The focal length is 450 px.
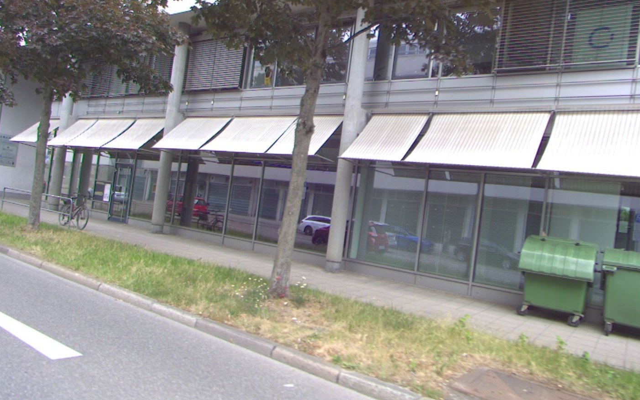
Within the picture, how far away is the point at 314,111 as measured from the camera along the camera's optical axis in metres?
7.14

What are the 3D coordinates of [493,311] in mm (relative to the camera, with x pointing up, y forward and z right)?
(-2072, 8401, 3350)

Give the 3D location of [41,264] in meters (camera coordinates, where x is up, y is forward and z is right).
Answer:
(-1.07, 8.11, -4.71)

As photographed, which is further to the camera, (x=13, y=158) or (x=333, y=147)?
(x=13, y=158)

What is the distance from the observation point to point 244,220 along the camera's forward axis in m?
21.7

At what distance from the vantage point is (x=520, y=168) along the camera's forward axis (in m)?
8.07

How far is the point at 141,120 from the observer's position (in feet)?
58.6

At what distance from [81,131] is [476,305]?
17.3m

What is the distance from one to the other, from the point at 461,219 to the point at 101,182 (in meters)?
15.3

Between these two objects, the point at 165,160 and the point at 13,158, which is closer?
the point at 165,160

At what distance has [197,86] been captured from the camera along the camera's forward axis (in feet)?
52.8

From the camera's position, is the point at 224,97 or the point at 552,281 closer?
the point at 552,281

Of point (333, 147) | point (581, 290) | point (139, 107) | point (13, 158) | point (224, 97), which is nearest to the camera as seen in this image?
point (581, 290)

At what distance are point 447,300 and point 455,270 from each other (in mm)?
1496

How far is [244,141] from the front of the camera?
13255mm

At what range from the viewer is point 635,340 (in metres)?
7.15

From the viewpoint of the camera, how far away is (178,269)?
26.8 feet

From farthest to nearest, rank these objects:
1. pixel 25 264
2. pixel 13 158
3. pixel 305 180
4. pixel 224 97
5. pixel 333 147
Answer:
pixel 13 158, pixel 224 97, pixel 333 147, pixel 25 264, pixel 305 180

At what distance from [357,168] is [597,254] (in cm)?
607

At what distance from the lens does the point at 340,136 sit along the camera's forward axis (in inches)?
507

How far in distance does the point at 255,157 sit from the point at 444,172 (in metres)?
6.08

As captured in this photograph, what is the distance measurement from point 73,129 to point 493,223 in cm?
1777

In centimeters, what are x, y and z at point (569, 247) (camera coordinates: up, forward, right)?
(-84, 793, 461)
